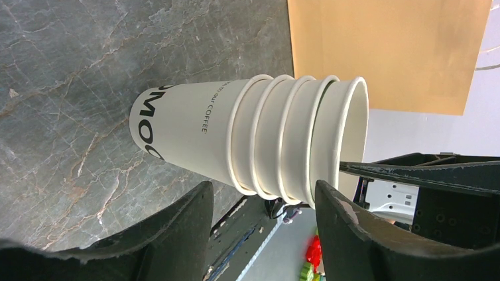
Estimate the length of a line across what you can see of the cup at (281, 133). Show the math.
True size ≈ 7.2 cm
Endpoints: (274, 194), (288, 79)
Apparent size = √((288 − 274)² + (194 − 79)²) = 116 px
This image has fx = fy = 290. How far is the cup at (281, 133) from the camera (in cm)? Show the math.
Distance from the camera = focal length × true size / apparent size = 290 × 7.2 / 116 = 18.0 cm
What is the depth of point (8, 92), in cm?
16.5
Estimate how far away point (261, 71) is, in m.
0.418
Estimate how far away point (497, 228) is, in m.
0.157
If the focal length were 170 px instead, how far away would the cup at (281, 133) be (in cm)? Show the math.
Distance from the camera = focal length × true size / apparent size = 170 × 7.2 / 116 = 10.6 cm
